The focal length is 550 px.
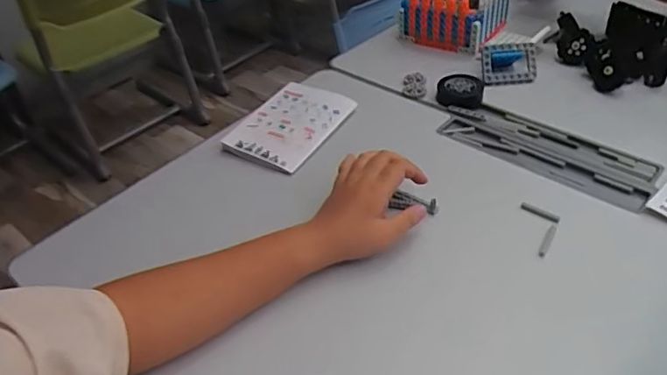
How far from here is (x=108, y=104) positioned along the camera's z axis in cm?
194.0

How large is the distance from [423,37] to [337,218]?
1.387 ft

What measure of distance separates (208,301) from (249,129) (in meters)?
0.288

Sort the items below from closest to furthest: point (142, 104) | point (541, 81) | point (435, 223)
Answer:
1. point (435, 223)
2. point (541, 81)
3. point (142, 104)

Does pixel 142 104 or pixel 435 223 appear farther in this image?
pixel 142 104

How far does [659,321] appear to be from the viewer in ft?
1.443

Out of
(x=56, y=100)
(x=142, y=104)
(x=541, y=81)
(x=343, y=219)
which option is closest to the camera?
(x=343, y=219)

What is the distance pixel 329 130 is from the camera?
67.3cm

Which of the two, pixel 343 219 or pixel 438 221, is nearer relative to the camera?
pixel 343 219

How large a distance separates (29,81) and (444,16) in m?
1.327

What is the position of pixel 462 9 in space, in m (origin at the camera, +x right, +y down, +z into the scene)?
(0.182, -0.252, 0.777)

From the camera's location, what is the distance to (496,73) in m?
0.730

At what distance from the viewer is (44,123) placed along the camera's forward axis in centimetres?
172.8

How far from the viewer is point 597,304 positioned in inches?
18.30

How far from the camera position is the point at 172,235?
2.200 ft

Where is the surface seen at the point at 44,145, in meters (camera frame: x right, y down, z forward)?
(-0.906, -0.130, 1.723)

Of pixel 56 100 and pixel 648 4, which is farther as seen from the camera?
pixel 56 100

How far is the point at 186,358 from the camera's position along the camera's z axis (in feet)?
1.562

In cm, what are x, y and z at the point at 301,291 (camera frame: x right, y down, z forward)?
(-2.9, 9.5, 50.3)

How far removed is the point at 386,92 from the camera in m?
0.757

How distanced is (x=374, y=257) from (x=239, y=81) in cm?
159.5

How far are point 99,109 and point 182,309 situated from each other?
1629 mm

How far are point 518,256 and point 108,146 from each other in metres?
1.464
